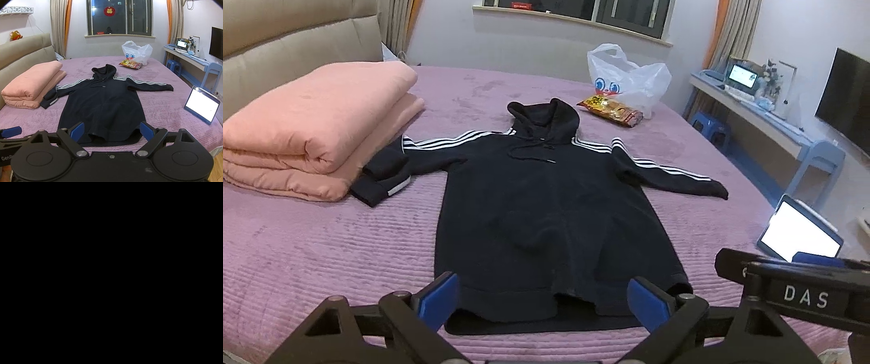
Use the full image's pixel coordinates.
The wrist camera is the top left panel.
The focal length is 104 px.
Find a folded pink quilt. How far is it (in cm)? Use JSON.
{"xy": [32, 85], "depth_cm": 59.9}
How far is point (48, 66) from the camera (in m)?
0.881
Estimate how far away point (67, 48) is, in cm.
217.1
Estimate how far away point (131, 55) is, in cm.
135.5
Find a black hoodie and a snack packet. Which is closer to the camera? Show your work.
Black hoodie: pixel (100, 103), depth: about 64.2 cm
Snack packet: pixel (131, 64), depth: about 116.8 cm
Compare the depths: 64.2 < 116.8
Closer: black hoodie
